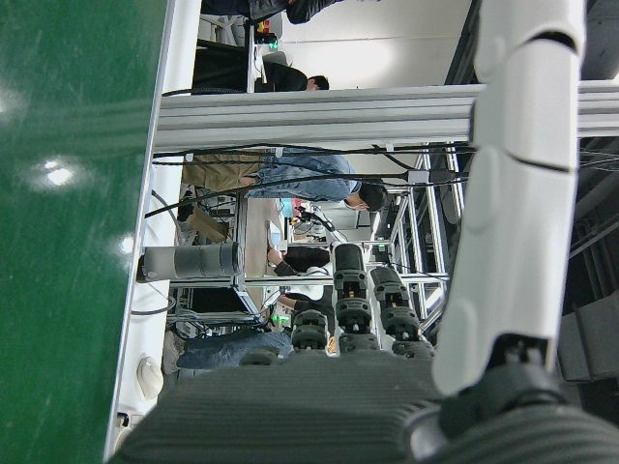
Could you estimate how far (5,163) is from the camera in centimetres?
18.1

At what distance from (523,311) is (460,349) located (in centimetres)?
1.2

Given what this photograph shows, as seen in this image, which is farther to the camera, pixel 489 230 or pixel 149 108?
pixel 149 108

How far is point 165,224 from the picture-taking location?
3.741ft

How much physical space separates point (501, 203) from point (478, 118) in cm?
1.8

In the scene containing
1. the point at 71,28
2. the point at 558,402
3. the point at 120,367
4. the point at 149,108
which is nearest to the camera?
the point at 558,402

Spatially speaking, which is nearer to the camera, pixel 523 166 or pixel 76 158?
pixel 523 166

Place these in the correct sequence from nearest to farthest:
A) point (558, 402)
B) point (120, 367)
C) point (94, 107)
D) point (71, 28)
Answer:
1. point (558, 402)
2. point (71, 28)
3. point (94, 107)
4. point (120, 367)

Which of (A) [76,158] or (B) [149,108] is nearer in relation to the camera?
(A) [76,158]

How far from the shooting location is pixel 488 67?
0.081 m

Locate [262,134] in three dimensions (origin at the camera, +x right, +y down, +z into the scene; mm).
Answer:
(-55, -114, 511)

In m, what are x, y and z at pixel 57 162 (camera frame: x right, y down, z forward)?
(-0.123, -0.035, 0.216)

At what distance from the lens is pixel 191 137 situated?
510mm

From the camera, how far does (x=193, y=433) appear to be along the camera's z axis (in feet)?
0.275

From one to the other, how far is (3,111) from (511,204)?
0.194m

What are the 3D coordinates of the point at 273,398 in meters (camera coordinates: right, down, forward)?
(-0.008, 0.033, 0.091)

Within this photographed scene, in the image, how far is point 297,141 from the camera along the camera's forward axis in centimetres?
51.4

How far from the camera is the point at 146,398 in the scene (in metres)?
0.999

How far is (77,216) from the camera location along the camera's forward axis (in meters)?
0.236

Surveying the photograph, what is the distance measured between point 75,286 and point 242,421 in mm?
184

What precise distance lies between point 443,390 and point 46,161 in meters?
0.204

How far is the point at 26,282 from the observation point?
193mm
